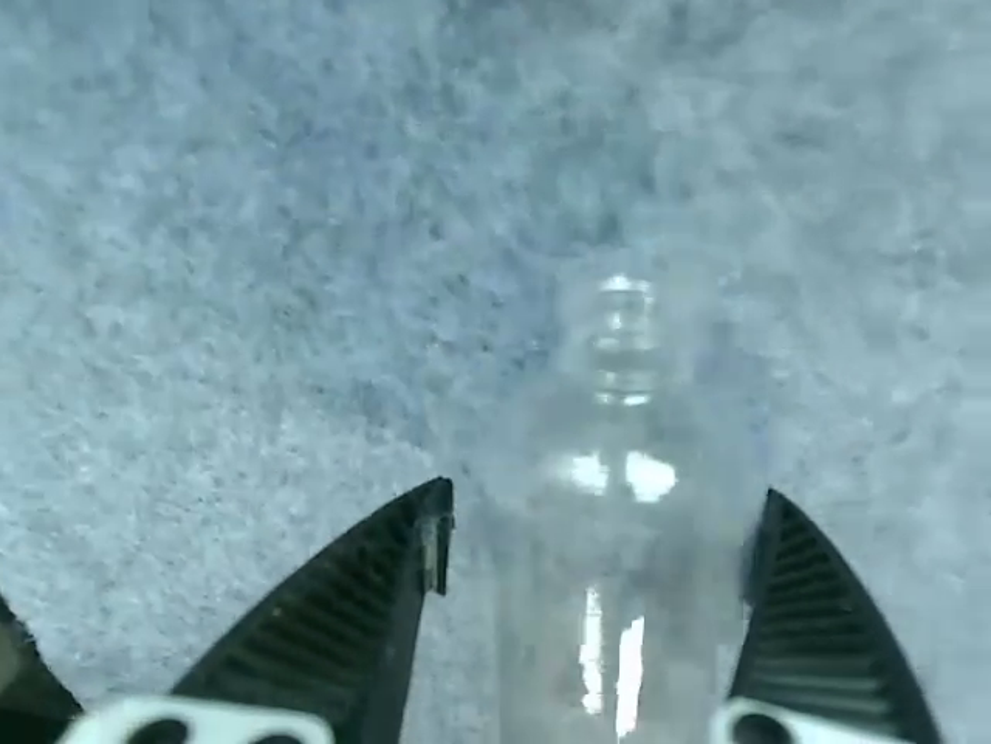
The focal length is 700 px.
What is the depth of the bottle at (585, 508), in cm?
13.2
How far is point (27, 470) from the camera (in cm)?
15.8
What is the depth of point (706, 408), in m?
0.122
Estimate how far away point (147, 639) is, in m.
0.175
